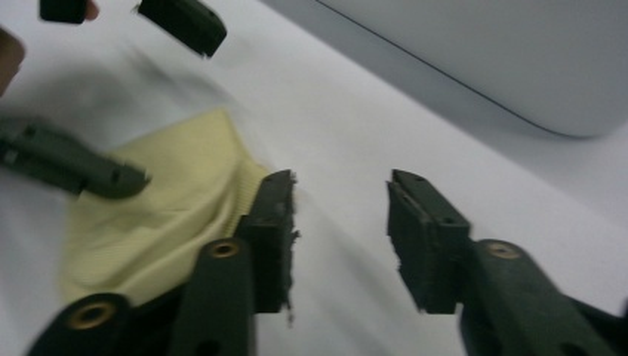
1. Camera distance of the spot at (568, 171)? Round it.
15 cm.
2. From where this photo was taken, how far away is the cloth at (171, 215)? Round it.
14 cm.
3. Which of the spot at (225, 340) or the spot at (477, 202) is the shorter distance from the camera?
The spot at (225, 340).
4. quick q: the spot at (110, 195) under 15 cm from the cam? (Y/N)
Y.
